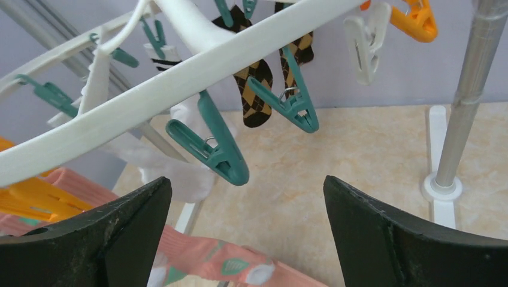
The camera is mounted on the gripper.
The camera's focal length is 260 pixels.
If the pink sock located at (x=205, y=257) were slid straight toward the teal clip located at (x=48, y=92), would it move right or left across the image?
left
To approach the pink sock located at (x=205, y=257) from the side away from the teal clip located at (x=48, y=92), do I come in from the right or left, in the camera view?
right
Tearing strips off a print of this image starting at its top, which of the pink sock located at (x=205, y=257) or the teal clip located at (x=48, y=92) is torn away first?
the teal clip
